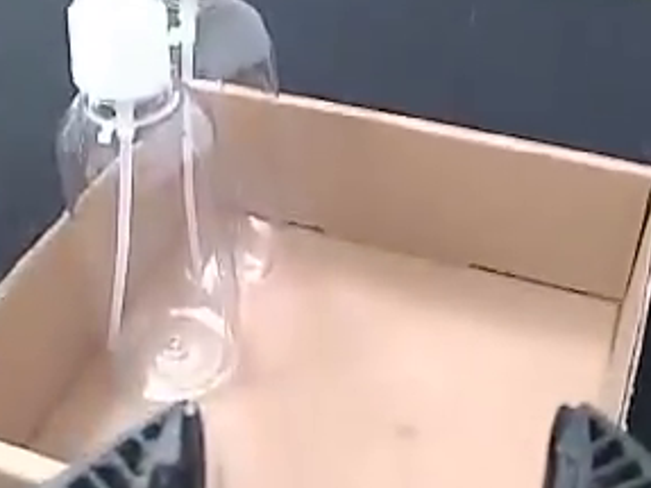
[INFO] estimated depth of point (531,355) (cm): 29.3
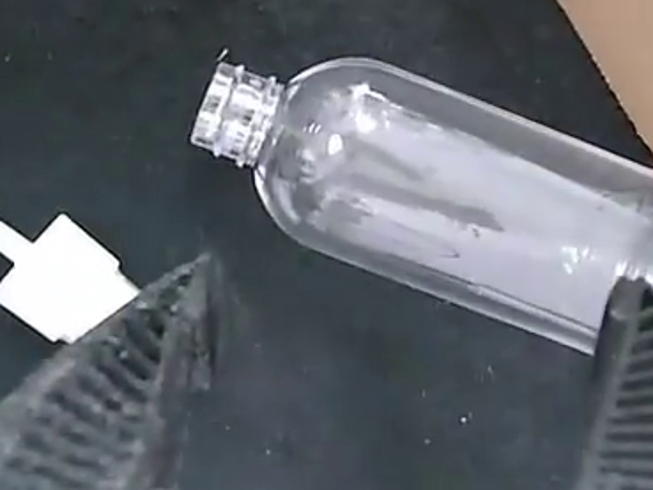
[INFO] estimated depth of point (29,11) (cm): 18.3
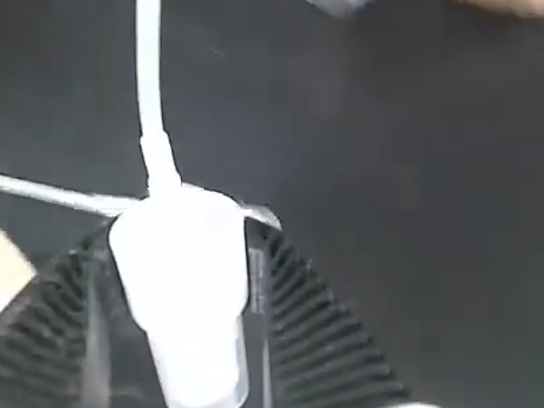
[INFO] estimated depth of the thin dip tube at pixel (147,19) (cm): 18.6
